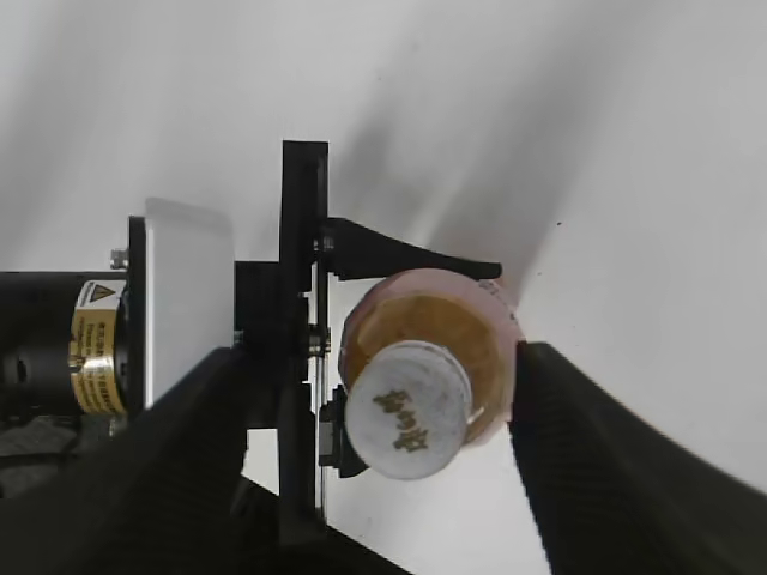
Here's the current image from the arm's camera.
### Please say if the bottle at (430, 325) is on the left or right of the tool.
Right

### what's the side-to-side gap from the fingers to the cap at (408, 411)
0.2 inches to the right

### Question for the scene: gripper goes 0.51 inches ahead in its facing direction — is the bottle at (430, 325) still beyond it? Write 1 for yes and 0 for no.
1

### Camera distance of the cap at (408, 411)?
4.4 inches

